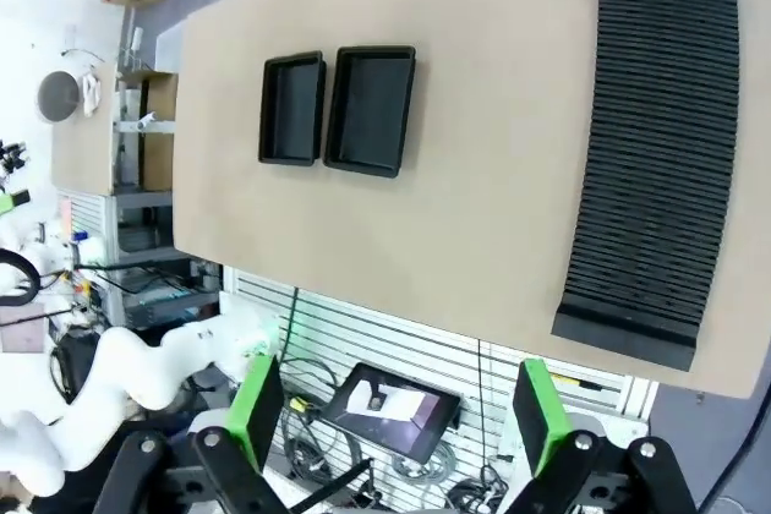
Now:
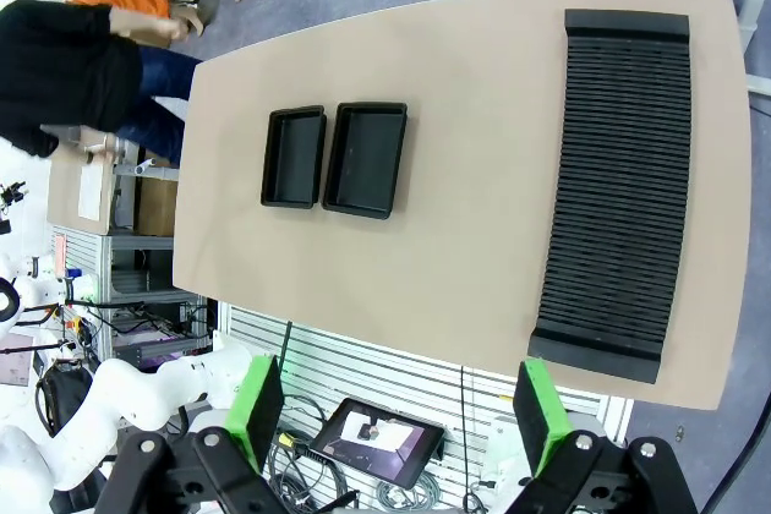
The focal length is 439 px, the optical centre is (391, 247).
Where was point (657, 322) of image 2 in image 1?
[694, 303]
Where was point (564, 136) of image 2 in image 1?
[596, 87]
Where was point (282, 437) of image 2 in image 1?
[293, 402]
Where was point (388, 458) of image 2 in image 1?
[403, 428]
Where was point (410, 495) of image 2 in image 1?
[426, 464]
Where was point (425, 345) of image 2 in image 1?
[439, 316]
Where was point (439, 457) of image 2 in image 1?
[456, 426]
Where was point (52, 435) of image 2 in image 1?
[67, 405]
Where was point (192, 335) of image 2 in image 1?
[204, 290]
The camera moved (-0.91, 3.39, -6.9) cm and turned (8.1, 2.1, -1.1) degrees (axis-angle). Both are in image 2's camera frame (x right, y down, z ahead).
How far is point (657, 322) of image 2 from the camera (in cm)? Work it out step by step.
In image 1: (694, 303)
Lens distortion: too large to triangulate
Depth by eye: about 48.7 cm
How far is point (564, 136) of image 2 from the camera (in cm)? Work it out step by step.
In image 1: (596, 87)
Lens distortion: too large to triangulate
Depth by eye: about 55.3 cm
